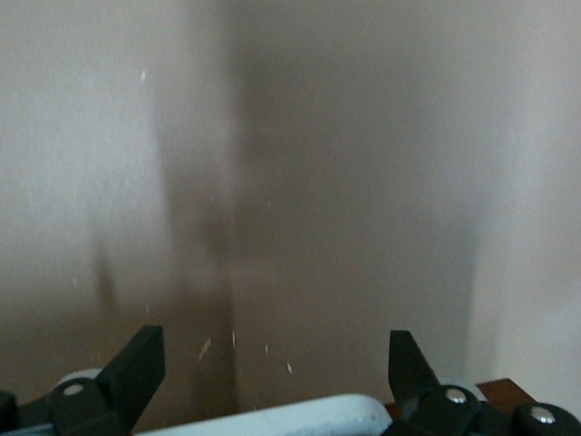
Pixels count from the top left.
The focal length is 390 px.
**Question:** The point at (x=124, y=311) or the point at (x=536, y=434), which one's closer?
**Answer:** Should be the point at (x=536, y=434).

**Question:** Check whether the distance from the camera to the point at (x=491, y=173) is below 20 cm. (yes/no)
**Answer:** no

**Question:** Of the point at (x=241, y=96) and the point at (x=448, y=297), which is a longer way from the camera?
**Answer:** That would be the point at (x=448, y=297).

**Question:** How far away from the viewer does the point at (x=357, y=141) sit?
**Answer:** The camera is 25.2 cm from the point at (x=357, y=141).

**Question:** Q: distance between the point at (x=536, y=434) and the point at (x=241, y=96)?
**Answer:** It comes to 20.5 cm.

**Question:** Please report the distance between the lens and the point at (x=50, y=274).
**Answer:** 23.3 cm, roughly.

